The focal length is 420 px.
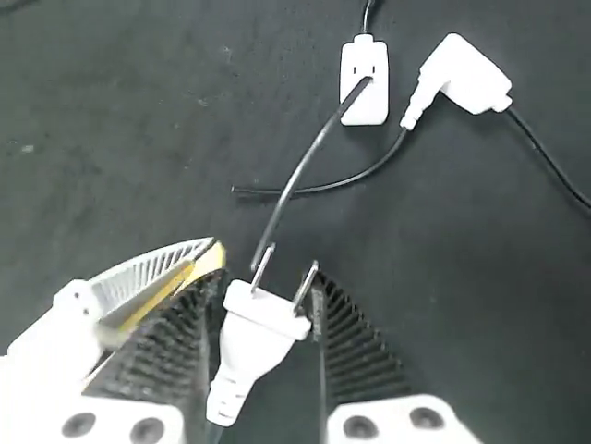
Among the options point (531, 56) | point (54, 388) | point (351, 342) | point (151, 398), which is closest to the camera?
point (151, 398)

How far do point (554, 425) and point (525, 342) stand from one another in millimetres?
57

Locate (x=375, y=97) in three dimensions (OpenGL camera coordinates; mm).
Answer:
(50, 70, -249)

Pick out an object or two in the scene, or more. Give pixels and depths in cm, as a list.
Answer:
- white outlet socket (366, 108): 25.4 cm
- white two-prong plug (254, 338): 11.5 cm

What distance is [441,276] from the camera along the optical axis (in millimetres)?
270

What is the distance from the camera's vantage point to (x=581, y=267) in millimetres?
261

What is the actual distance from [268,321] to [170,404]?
4.0 cm

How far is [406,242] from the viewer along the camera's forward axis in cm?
27.2

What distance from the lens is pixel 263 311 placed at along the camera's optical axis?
4.46 inches

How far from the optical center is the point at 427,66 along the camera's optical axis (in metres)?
0.25

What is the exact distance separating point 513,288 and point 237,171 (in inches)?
7.55

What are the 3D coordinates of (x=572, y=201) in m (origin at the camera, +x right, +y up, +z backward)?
(0.176, 0.009, -0.262)

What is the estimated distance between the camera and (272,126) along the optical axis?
0.913 feet

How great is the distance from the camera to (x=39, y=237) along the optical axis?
0.29m

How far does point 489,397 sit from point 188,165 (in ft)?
0.81

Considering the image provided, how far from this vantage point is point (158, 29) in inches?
11.25

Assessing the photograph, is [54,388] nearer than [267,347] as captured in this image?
No

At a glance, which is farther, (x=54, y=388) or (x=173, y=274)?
(x=173, y=274)
